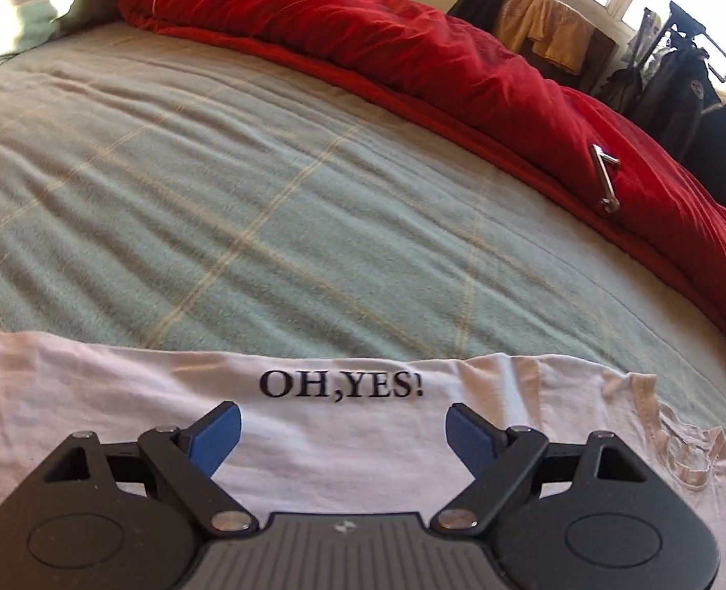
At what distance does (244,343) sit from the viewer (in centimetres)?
19.3

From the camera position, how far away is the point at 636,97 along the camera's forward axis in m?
1.135

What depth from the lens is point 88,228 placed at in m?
0.202

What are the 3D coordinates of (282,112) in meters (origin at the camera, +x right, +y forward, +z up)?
(-0.084, 0.377, 0.199)

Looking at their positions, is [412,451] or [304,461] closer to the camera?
[304,461]

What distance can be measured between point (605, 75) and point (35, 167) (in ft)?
6.449

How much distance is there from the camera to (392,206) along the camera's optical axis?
1.060ft

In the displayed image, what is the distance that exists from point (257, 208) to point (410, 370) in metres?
0.156

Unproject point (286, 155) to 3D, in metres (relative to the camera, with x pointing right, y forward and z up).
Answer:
(-0.067, 0.320, 0.125)

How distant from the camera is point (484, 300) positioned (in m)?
0.286

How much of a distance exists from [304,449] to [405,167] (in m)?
0.303

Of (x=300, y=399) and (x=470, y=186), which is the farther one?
(x=470, y=186)

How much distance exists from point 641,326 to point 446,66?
1.362 ft

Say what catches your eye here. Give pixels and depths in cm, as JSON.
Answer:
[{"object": "green checked sheet", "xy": [246, 202], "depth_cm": 26.4}]

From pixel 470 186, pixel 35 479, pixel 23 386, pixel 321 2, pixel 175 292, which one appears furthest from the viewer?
pixel 321 2

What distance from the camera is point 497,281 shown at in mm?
308

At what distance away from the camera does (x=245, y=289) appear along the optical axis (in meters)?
0.216

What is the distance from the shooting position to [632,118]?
3.453 ft
